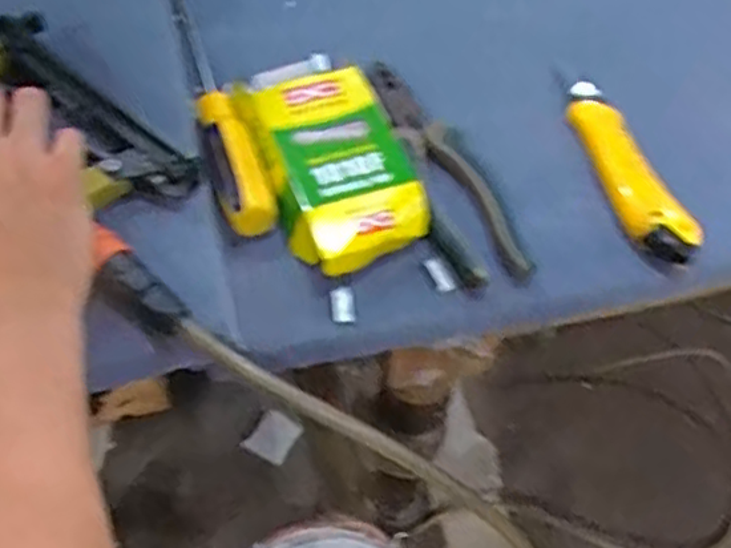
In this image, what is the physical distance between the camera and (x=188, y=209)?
18.87 inches

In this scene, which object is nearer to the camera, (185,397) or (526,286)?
(526,286)

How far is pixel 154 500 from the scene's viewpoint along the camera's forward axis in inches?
46.51

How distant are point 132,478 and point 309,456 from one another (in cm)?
26.8

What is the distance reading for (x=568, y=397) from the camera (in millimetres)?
1279

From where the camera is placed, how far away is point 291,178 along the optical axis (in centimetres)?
48.1

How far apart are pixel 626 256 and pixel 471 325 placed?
108 millimetres

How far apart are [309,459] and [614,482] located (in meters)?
0.48

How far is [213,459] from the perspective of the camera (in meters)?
1.21

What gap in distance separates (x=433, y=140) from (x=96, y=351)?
0.859 ft

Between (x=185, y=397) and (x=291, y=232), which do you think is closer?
(x=291, y=232)

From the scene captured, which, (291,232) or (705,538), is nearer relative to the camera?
(291,232)

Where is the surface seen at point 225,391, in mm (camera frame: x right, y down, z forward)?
(-222, 186, 1235)

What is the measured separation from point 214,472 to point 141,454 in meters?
0.12

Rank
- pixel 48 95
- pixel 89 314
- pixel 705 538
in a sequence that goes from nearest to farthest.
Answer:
1. pixel 89 314
2. pixel 48 95
3. pixel 705 538

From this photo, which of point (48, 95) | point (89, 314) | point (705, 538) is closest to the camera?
point (89, 314)

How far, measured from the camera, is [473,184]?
1.694 ft

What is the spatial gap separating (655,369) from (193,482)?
2.514 feet

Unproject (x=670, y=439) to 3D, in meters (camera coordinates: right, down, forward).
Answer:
(0.487, 0.264, 1.248)

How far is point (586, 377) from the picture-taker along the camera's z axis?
1.29 metres

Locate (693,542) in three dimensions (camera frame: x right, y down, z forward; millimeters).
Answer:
(485, 396, 1155)

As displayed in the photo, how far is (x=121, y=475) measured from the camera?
1176 mm

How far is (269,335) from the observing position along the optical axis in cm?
44.7
